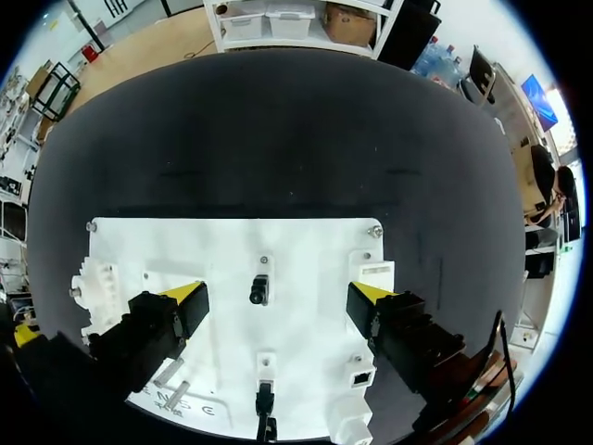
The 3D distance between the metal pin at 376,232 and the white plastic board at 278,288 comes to 8.4 cm.
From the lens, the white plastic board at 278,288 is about 13.5 cm away.
